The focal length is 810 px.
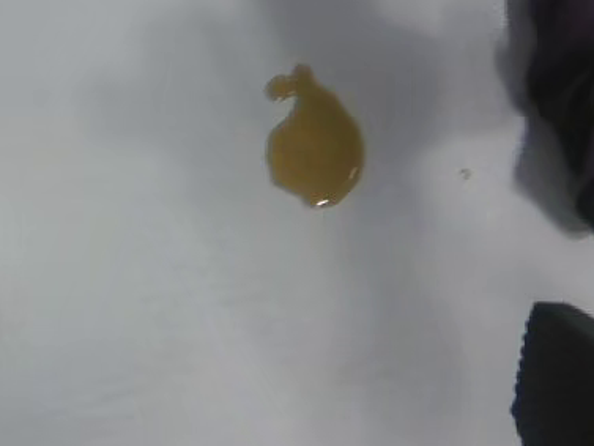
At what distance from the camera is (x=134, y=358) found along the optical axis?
1.005 feet

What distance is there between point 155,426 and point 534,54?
0.228m

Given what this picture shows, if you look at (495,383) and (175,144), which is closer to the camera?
(175,144)

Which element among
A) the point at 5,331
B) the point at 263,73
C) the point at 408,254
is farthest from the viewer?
the point at 408,254

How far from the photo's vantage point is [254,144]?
0.321m

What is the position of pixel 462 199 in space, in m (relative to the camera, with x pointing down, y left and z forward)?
(-0.011, -0.073, 0.369)

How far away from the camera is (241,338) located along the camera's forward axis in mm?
326

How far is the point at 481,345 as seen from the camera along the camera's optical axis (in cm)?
38.2

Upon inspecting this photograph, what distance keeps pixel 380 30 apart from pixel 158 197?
11.9 centimetres

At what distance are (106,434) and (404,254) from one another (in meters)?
0.144

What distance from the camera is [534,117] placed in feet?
1.253

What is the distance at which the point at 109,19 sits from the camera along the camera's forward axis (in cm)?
28.9

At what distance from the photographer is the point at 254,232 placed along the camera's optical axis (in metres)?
0.324

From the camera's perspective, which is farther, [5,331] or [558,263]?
[558,263]

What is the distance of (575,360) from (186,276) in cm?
21.8

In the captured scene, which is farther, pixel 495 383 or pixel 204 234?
pixel 495 383

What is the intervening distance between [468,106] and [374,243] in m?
0.076

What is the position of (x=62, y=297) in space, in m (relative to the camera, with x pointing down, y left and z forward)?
(0.027, 0.085, 0.291)

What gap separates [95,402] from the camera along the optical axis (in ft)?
0.988

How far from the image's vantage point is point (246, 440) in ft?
1.089

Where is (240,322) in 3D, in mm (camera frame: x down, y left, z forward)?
(39, 23, 325)

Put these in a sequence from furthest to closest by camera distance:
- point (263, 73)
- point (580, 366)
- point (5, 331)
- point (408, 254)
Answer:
point (408, 254) > point (263, 73) > point (5, 331) > point (580, 366)

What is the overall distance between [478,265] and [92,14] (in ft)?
0.666
